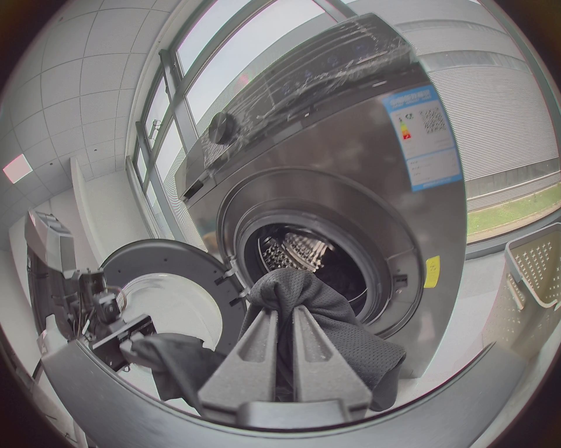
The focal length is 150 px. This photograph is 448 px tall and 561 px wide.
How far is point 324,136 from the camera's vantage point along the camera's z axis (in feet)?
0.54

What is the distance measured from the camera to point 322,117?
0.15 m

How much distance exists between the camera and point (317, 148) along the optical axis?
0.17 meters

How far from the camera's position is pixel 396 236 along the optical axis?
169 millimetres

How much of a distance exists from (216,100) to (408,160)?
1416 mm

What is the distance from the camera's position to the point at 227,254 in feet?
1.31

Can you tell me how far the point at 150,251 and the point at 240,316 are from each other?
0.29m

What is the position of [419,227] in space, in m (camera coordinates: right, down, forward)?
(0.170, 0.004, 0.145)

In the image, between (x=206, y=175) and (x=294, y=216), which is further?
(x=206, y=175)

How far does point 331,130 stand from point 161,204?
9.133ft

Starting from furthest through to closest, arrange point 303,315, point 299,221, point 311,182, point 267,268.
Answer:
point 267,268, point 299,221, point 311,182, point 303,315

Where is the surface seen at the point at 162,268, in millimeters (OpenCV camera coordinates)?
(-287, 108, 301)

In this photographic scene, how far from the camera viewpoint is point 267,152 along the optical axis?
21.0 cm

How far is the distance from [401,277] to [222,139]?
1.189ft

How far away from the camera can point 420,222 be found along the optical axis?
0.471 feet

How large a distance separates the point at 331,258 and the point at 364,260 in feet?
1.17

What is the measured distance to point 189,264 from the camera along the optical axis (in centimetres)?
33.4

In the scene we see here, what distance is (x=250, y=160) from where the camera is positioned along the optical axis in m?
0.23

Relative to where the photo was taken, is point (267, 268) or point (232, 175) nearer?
point (232, 175)

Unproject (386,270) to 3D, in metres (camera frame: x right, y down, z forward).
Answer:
(0.159, 0.070, 0.196)

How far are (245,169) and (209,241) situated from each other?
0.27 metres

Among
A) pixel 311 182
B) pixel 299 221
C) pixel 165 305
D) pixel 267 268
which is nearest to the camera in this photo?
pixel 311 182

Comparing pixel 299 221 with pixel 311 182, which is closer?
pixel 311 182
